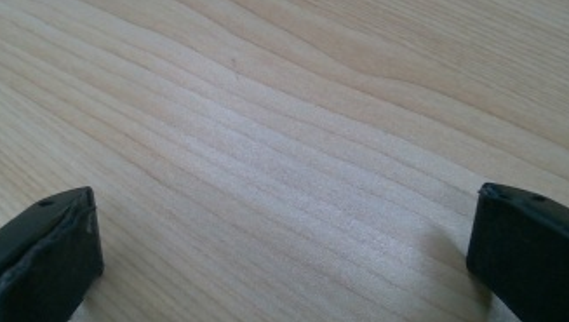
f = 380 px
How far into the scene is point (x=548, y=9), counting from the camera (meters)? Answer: 0.150 meters
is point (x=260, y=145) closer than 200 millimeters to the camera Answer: Yes
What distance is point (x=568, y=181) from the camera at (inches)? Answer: 4.6 inches
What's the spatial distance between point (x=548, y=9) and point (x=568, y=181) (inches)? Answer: 2.9 inches
